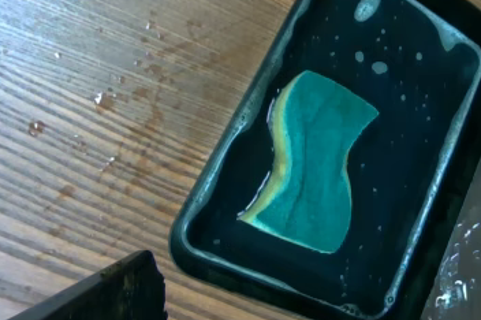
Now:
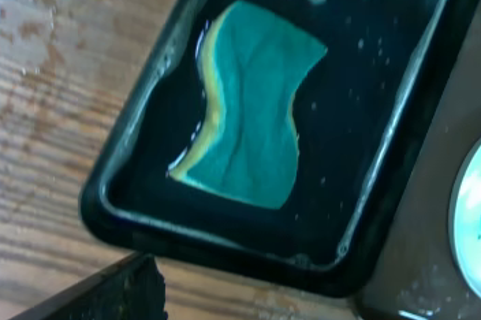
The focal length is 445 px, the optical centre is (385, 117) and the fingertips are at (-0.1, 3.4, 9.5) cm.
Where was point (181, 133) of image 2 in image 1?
[251, 182]
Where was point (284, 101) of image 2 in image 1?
[341, 156]
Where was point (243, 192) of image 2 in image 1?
[303, 236]
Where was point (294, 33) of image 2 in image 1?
[351, 98]
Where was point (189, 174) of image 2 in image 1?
[257, 218]
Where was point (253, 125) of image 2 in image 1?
[314, 176]
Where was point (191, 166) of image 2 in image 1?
[260, 211]
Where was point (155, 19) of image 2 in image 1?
[236, 86]
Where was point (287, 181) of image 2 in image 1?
[342, 228]
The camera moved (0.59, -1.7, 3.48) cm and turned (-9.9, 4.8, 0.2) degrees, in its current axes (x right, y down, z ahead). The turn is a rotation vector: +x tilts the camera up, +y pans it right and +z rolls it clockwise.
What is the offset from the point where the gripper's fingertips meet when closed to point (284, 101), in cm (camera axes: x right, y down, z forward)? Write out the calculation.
Match in image 1: (341, 156)
Lens distortion: small
With the camera's turn undone = (341, 156) rotated by (9.9, -4.8, -0.2) degrees = (303, 79)
Disparity in y = 79 - 101 = -22 px
Pixels from centre = 79 - 117 = -38 px
Depth = (focal length * move down - pixels from centre * move ahead) / disparity = (445 * (-1.7) - (-38) * 3.48) / (-22) = (-756.5 - (-132.24)) / (-22) = -624.26 / (-22) = 28.4 cm
Right of the camera = (x - centre x) * depth / focal length = (284 - 385) * 28.4 / 445 = -6.4 cm
Down from the camera = (y - centre y) * depth / focal length = (101 - 117) * 28.4 / 445 = -1.0 cm
Offset = (right, down, depth) - fingertips = (-6.4, -1.0, 28.4) - (-0.1, 3.4, 9.5) = (-6.3, -4.4, 18.9) cm
Between the fingers? no
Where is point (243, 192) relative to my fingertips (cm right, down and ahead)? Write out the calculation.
Match in image 1: (303, 236)
Lens distortion: small
With the camera's turn undone = (303, 236) rotated by (9.9, -4.8, -0.2) degrees = (267, 158)
Disparity in y = 158 - 192 = -34 px
Pixels from centre = 158 - 117 = 41 px
Depth = (focal length * move down - pixels from centre * move ahead) / disparity = (445 * (-1.7) - 41 * 3.48) / (-34) = (-756.5 - 142.68) / (-34) = -899.18 / (-34) = 26.4 cm
Right of the camera = (x - centre x) * depth / focal length = (243 - 385) * 26.4 / 445 = -8.4 cm
Down from the camera = (y - centre y) * depth / focal length = (192 - 117) * 26.4 / 445 = 4.4 cm
Offset = (right, down, depth) - fingertips = (-8.4, 4.4, 26.4) - (-0.1, 3.4, 9.5) = (-8.3, 1.0, 16.9) cm
Between the fingers? no
